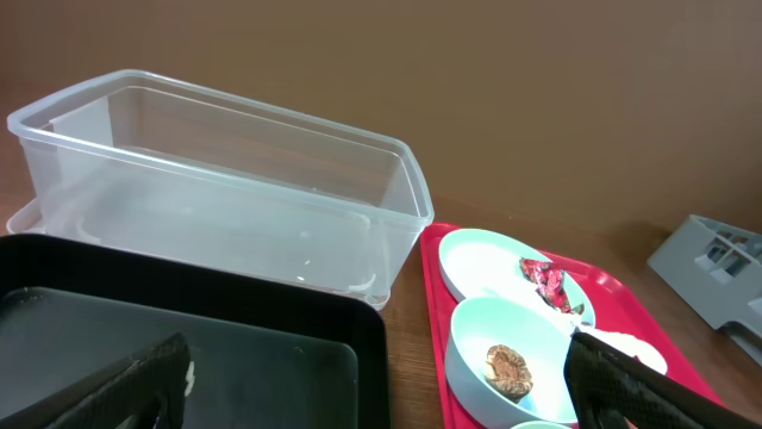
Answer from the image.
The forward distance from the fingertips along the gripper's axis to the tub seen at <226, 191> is 19.1 centimeters.
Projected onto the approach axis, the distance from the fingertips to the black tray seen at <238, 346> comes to 14.0 centimeters.
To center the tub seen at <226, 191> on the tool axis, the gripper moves 11.3 centimeters to the left and 3.6 centimeters down.
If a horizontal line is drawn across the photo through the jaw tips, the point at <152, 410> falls below it.
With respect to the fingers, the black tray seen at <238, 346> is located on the left.
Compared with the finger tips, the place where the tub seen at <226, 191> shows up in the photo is higher.
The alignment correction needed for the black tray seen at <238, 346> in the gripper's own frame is 10.4 centimeters to the left and 13.7 centimeters down.
